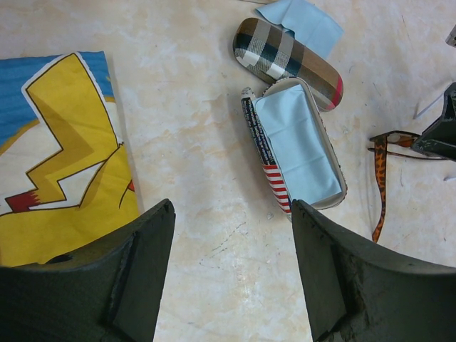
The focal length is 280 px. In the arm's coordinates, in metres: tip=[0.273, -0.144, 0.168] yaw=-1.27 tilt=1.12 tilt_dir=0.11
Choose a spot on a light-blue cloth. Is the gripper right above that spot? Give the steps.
Light-blue cloth: pixel (288, 125)
Spot straight below the gripper: (182, 219)
Gap right in the picture ≈ 0.118 m
Gap up in the picture ≈ 0.112 m
Picture right, in the arm's axes = (cos(yaw), sin(yaw)) = (cos(-1.27), sin(-1.27)) = (0.296, -0.955)
Picture up, in the arm's axes = (-sin(yaw), cos(yaw)) = (0.955, 0.296)
Move = gap right × picture right + gap up × picture up = 0.118 × (0.296, -0.955) + 0.112 × (0.955, 0.296) = (0.142, -0.080) m
Target = tip + move = (0.273, -0.144) + (0.142, -0.080) = (0.415, -0.224) m
Length of the move = √(0.142² + (-0.080)²) = 0.163 m
Lined up (within 0.02 m)? 0.163 ≥ 0.02, so no
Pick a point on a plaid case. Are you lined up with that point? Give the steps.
Plaid case: pixel (266, 50)
Spot straight below the gripper: (182, 219)
Gap right in the picture ≈ 0.081 m
Gap up in the picture ≈ 0.190 m
Picture right, in the arm's axes = (cos(yaw), sin(yaw)) = (cos(-1.27), sin(-1.27)) = (0.296, -0.955)
Picture up, in the arm's axes = (-sin(yaw), cos(yaw)) = (0.955, 0.296)
Move = gap right × picture right + gap up × picture up = 0.081 × (0.296, -0.955) + 0.190 × (0.955, 0.296) = (0.205, -0.021) m
Target = tip + move = (0.273, -0.144) + (0.205, -0.021) = (0.478, -0.165) m
Length of the move = √(0.205² + (-0.021)²) = 0.206 m
Lined up (within 0.02 m)? 0.206 ≥ 0.02, so no
